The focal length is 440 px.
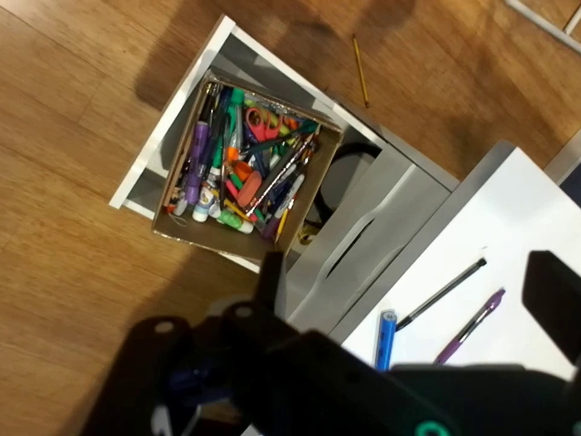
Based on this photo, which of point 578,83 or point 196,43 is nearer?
point 196,43

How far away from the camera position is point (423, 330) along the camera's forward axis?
0.556m

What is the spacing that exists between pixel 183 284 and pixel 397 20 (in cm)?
93.0

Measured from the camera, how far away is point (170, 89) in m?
1.093

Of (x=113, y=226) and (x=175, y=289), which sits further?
(x=175, y=289)

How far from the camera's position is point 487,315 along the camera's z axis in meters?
0.556

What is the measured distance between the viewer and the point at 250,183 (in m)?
0.670

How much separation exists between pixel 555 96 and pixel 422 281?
1036mm

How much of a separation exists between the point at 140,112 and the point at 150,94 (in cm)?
5.4

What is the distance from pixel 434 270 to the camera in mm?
517

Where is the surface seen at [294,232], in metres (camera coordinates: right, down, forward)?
(0.007, 0.022, 0.678)

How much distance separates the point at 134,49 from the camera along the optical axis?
1043 millimetres

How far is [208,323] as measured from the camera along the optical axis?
0.121 meters

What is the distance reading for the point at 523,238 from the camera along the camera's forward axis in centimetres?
51.6

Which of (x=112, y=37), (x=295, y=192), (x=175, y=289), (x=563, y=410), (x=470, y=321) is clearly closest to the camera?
(x=563, y=410)

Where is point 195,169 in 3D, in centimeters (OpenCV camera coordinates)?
(-13.3, -6.8, 63.5)

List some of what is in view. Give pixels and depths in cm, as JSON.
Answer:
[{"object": "pulled-out white drawer", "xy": [152, 149], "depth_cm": 68.3}, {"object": "brown cardboard box", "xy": [228, 238], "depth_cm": 70.3}, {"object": "orange-pink eraser", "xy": [249, 188], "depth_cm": 67.3}, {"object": "pencil", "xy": [361, 72], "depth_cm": 113.2}]

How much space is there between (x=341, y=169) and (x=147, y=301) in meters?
0.784
